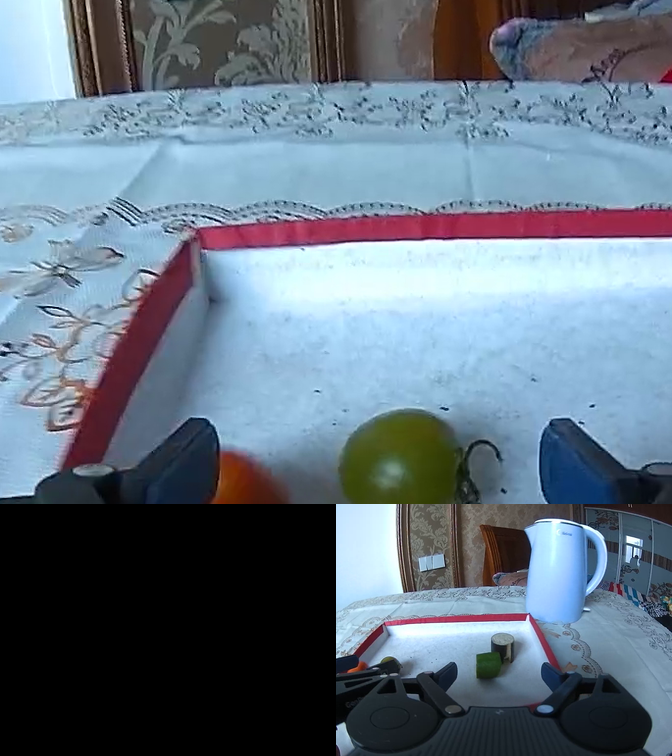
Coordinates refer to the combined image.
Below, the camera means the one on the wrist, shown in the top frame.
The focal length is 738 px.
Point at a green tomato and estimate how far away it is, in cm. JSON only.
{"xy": [401, 468], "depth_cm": 19.0}
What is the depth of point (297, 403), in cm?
25.5
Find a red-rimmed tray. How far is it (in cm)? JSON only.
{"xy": [527, 225], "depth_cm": 30.6}
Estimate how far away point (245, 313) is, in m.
0.304
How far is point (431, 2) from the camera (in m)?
1.266
